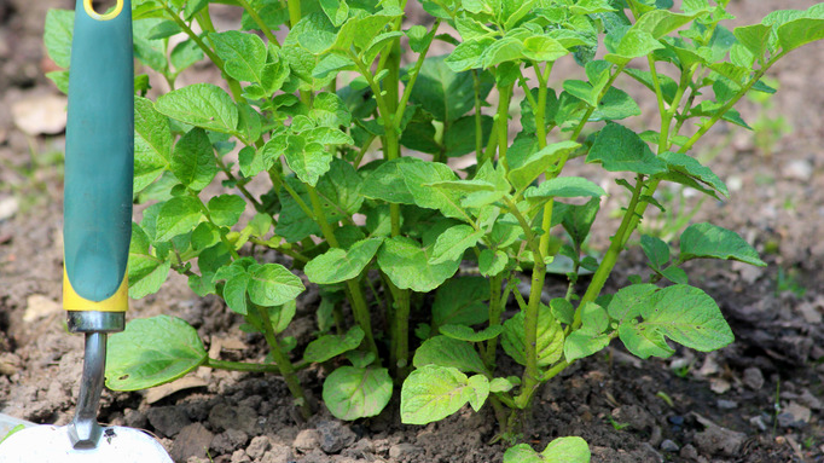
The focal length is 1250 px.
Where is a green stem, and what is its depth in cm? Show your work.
Pixel: (349, 283)
Opposite edges: (308, 184), (377, 353)
Apparent span = √((377 − 308)² + (353 − 184)²) = 183 px
Actual span ≈ 9.5 cm
Depth = focal length × actual span ÷ apparent span = 1250 × 9.5 ÷ 183 = 64.9 cm
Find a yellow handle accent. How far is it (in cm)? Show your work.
Pixel: (90, 305)
Opposite edges: (62, 297), (126, 300)
Apparent span = √((126 − 62)² + (300 − 297)²) = 64 px
Actual span ≈ 2.9 cm
Depth = focal length × actual span ÷ apparent span = 1250 × 2.9 ÷ 64 = 56.6 cm
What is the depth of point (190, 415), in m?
0.686
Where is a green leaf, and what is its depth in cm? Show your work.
Pixel: (675, 323)
Opposite edges: (619, 329), (724, 318)
Apparent span = √((724 − 619)² + (329 − 318)²) = 106 px
Actual span ≈ 4.8 cm
Depth = focal length × actual span ÷ apparent span = 1250 × 4.8 ÷ 106 = 56.6 cm
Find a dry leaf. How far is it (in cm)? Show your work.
Pixel: (174, 387)
Opposite edges: (144, 398), (204, 378)
Apparent span = √((204 − 144)² + (398 − 378)²) = 63 px
Actual span ≈ 3.6 cm
Depth = focal length × actual span ÷ apparent span = 1250 × 3.6 ÷ 63 = 71.4 cm
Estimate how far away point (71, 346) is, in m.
0.740
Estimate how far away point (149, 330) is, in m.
0.667
